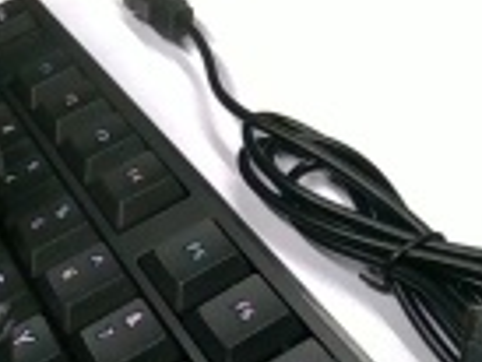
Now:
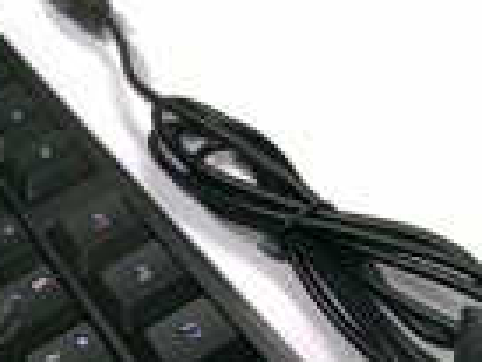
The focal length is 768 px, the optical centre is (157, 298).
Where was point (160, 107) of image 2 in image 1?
[250, 123]
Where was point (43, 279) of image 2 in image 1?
[138, 314]
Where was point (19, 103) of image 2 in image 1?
[105, 121]
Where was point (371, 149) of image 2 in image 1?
[477, 171]
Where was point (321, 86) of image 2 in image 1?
[420, 100]
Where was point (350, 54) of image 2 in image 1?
[450, 66]
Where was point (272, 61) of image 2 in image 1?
[366, 73]
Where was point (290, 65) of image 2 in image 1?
[385, 77]
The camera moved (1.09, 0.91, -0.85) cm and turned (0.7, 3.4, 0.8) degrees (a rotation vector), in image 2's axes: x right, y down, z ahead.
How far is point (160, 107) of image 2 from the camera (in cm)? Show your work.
Same point in image 1: (250, 123)
Lens distortion: small
Corrected for the turn = (250, 123) rotated by (-0.7, -3.4, -0.8) degrees = (201, 133)
Shift in x = 201 - 160 = 41 px
Pixels from centre = 201 - 157 = 44 px
Depth = (focal length * move right - pixels from centre * move ahead) / shift = (768 * 1.09 - 44 * (-0.85)) / 41 = (837.12 - (-37.4)) / 41 = 874.52 / 41 = 21.3 cm
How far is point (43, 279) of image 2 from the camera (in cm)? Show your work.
Same point in image 1: (138, 314)
Lens distortion: small
Corrected for the turn = (138, 314) rotated by (-0.7, -3.4, -0.8) degrees = (93, 324)
Shift in x = 93 - 43 = 50 px
Pixels from centre = 93 - 157 = -64 px
Depth = (focal length * move right - pixels from centre * move ahead) / shift = (768 * 1.09 - (-64) * (-0.85)) / 50 = (837.12 - 54.4) / 50 = 782.72 / 50 = 15.7 cm
